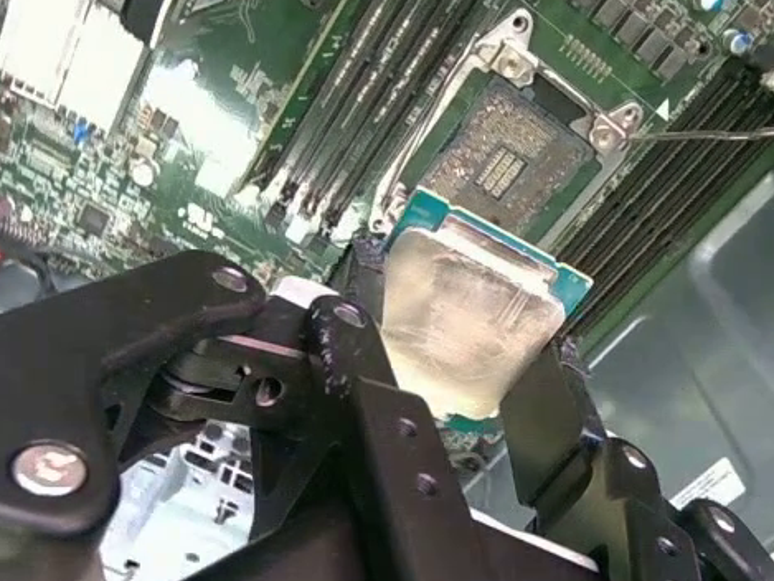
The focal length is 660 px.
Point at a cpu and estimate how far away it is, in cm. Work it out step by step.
Position in the image: (467, 311)
Endpoints: (383, 272), (531, 358)
Size in pixels = sqrt((531 - 383)**2 + (358 - 272)**2) = 171 px
Actual size ~ 4.0 cm
Distance from the camera = focal length * actual size / size in pixels = 660 * 4.0 / 171 = 15.4 cm
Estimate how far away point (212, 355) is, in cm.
9.9
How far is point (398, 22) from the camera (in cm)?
23.4
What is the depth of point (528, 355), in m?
0.151
